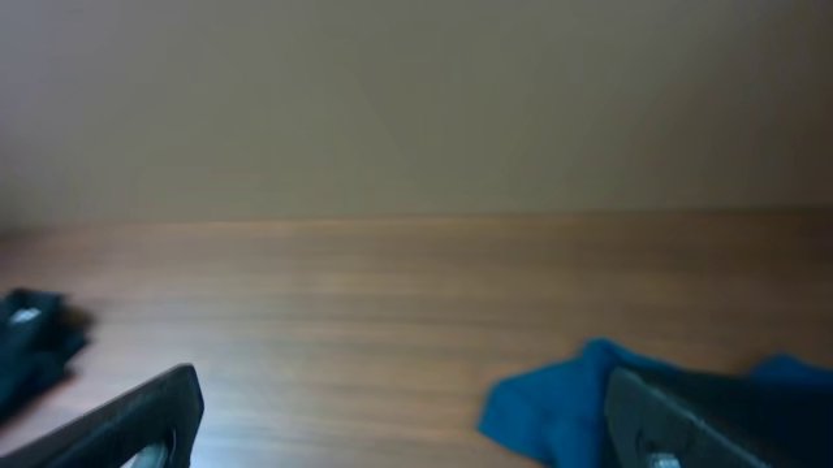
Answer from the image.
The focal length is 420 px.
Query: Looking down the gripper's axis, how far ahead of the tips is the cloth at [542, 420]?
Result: Roughly 242 millimetres.
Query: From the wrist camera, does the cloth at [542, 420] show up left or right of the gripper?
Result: Pretty sure it's right.
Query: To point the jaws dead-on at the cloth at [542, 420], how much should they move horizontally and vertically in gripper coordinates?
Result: Move the gripper 132 millimetres to the right and 284 millimetres down.
